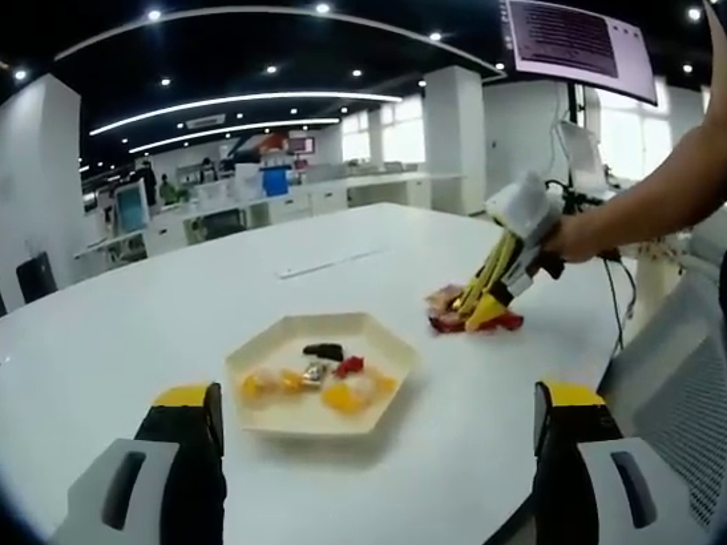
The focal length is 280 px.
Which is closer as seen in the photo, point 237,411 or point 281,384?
point 237,411

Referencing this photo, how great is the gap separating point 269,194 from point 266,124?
4571 millimetres

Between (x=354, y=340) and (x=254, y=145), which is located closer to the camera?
(x=354, y=340)

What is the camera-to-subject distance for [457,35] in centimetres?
285.7

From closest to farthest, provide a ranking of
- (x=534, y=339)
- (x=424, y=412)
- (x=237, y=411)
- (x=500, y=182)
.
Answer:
(x=237, y=411), (x=424, y=412), (x=534, y=339), (x=500, y=182)

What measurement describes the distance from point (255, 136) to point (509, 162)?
5.610 m

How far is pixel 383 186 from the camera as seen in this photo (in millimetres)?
3775

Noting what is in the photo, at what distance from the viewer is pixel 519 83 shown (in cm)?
387.5

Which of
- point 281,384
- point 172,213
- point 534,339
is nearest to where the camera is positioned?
point 281,384

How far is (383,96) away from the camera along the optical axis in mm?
5530

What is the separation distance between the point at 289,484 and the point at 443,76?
219.49 inches

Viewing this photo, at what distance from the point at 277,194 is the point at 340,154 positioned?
14.256 ft

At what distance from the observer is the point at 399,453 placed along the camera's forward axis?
21.1 cm

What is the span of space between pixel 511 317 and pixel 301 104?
6896 mm

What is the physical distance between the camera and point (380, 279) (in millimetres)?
564

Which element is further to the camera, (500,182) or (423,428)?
(500,182)

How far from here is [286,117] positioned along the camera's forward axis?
19.450ft

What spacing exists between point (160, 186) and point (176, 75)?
2.889 metres

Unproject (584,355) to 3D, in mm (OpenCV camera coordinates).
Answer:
(291, 112, 277)

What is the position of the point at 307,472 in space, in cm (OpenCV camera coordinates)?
(-5.0, 17.3, 19.5)

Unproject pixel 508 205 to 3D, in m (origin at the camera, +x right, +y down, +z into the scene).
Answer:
(0.169, -0.078, 0.293)

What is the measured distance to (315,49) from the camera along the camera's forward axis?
3.334m

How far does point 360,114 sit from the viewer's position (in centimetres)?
606.6
